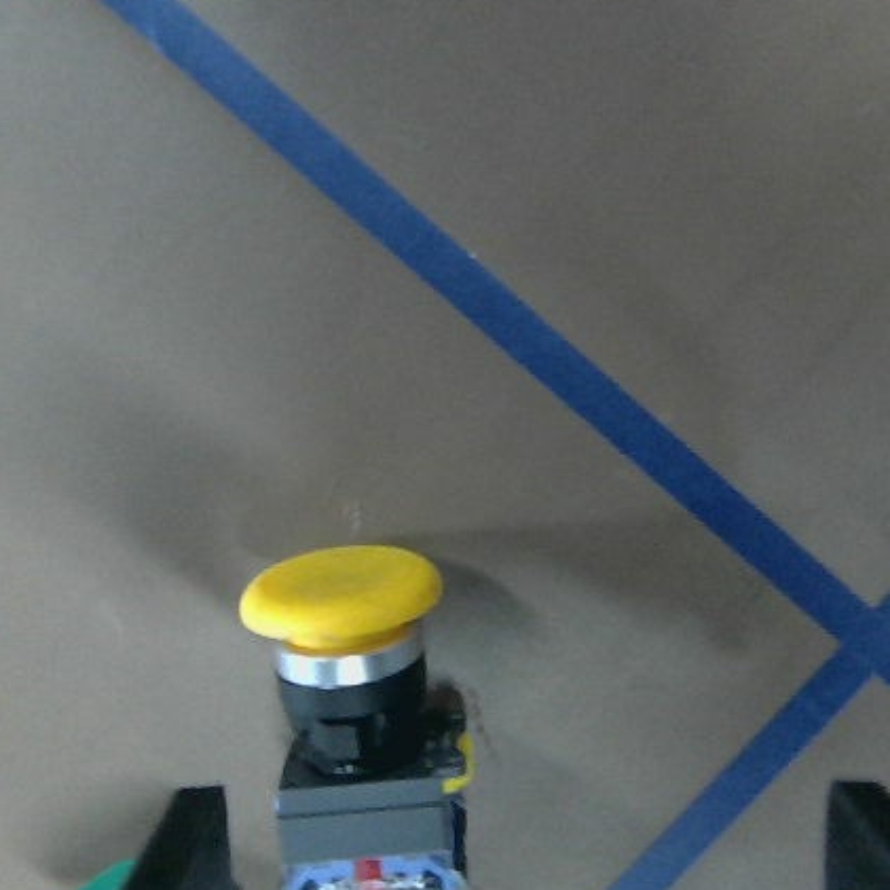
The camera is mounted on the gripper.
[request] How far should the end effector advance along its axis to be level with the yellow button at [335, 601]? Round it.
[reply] About 4 centimetres.
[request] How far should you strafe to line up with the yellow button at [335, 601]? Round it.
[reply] For the yellow button at [335, 601]: 4 centimetres left.
